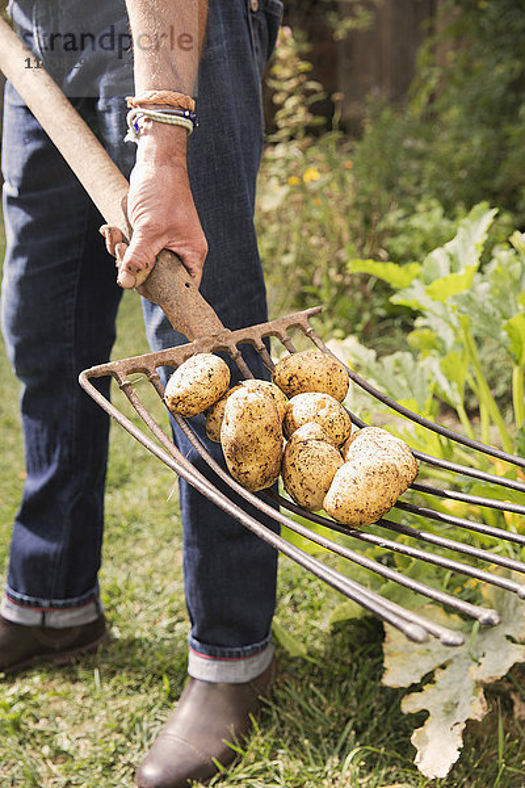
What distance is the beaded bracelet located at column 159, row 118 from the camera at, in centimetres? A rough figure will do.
130 centimetres from the camera.

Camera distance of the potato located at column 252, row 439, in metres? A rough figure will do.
I'd estimate 1.16 metres.

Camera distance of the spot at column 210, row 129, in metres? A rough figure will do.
Close to 1.43 metres.

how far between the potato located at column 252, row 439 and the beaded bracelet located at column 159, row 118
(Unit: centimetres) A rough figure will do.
40 centimetres or so.

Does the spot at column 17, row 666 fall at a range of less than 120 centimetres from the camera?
No

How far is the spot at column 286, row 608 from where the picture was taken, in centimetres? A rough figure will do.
Approximately 186 centimetres.

